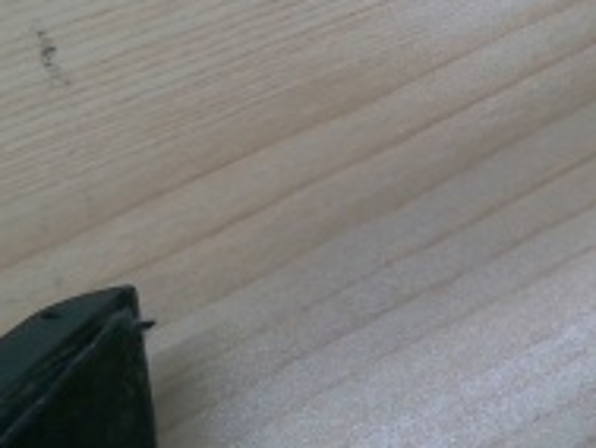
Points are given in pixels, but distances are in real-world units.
pixel (52, 108) → pixel (320, 61) length: 4.9 centimeters
depth at pixel (518, 149): 11.4 centimeters
pixel (332, 140) depth: 12.0 centimeters
pixel (395, 386) distance from lens: 9.7 centimeters
pixel (320, 61) camera depth: 13.0 centimeters
pixel (562, 48) range from camera: 12.3 centimeters
3D dist pixel (562, 48) to pixel (395, 386): 7.1 centimeters
